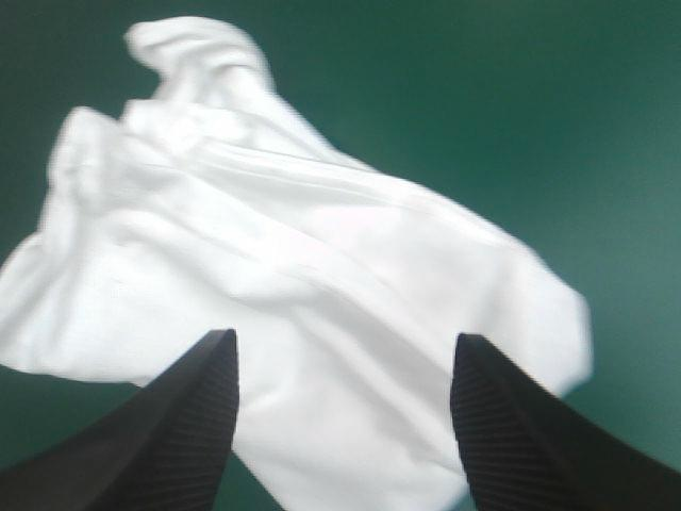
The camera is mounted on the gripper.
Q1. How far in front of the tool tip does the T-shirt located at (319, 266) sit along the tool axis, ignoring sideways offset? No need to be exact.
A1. approx. 14 centimeters

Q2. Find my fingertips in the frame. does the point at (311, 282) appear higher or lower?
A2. higher

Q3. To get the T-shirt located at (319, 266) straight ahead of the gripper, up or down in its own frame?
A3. down

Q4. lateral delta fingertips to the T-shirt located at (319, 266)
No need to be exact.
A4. left 1 centimeter

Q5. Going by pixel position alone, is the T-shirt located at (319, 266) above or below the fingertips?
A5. above

